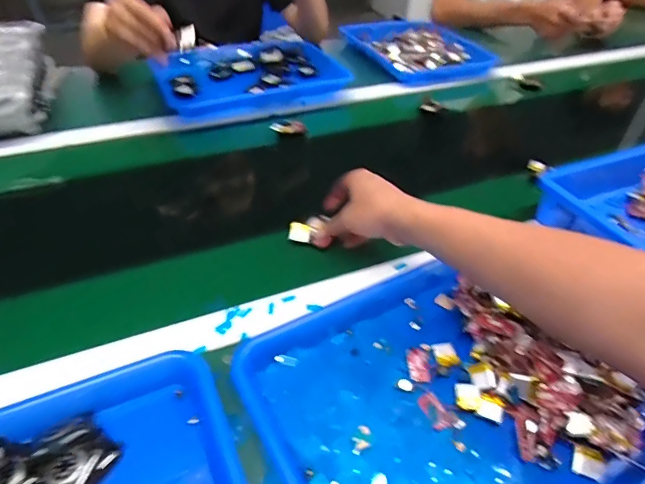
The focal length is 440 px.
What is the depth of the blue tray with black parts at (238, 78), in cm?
83.3
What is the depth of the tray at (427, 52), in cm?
100.4
